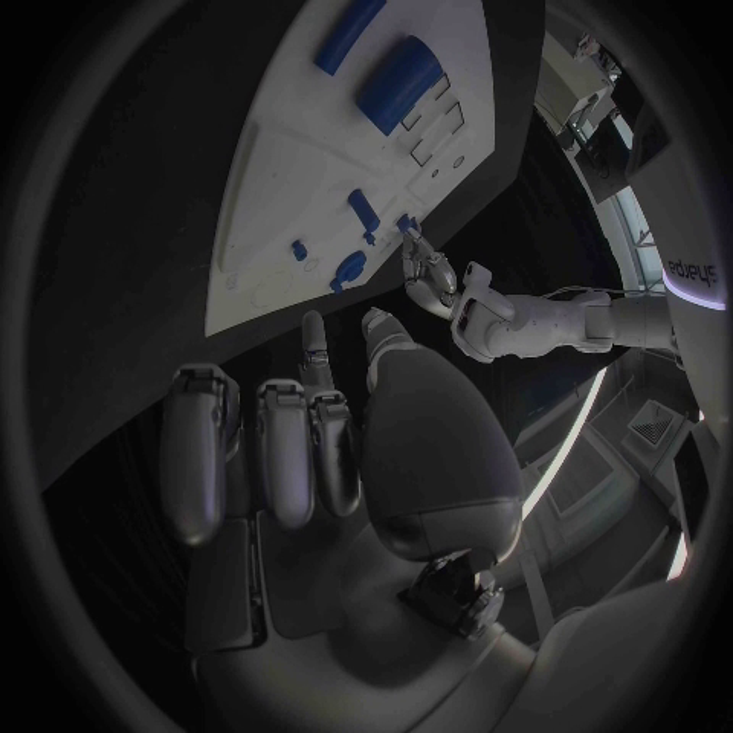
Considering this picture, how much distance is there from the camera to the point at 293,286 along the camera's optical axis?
0.310 metres

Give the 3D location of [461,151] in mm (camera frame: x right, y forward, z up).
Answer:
(151, 221, 254)

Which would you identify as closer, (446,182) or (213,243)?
(213,243)

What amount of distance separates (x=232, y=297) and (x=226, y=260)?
0.265ft

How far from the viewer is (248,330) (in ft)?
1.086

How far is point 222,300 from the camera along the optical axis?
8.18 inches

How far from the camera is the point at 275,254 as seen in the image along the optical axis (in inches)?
7.54

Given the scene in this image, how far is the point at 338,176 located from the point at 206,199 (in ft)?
0.368

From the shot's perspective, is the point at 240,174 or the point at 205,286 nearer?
the point at 240,174

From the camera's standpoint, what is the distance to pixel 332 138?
129 mm

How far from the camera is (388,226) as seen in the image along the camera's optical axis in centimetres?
33.2

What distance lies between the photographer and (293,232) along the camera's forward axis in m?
0.185

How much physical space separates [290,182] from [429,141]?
0.155 metres

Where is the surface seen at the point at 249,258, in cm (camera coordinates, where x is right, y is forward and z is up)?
(-10.3, 16.9, 8.1)

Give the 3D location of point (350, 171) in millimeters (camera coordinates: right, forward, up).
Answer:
(-9, 160, 144)

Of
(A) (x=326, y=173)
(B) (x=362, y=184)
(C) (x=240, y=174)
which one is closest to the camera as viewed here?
(C) (x=240, y=174)

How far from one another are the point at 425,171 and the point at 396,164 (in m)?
0.070

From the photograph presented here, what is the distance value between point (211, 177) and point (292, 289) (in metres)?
0.215

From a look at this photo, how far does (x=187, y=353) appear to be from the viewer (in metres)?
0.236

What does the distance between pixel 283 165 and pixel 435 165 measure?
0.228 meters

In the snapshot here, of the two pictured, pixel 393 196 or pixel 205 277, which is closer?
pixel 205 277

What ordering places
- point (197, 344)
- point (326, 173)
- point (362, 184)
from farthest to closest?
point (197, 344)
point (362, 184)
point (326, 173)

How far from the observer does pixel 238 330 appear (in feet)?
1.011
